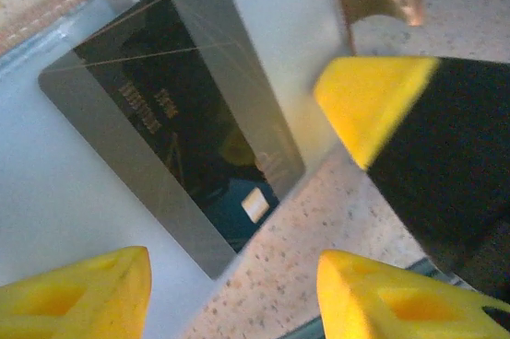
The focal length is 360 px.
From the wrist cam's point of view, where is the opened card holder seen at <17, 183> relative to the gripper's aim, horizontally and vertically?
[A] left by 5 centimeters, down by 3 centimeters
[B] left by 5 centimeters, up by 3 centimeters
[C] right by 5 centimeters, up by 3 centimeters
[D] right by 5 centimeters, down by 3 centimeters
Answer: B
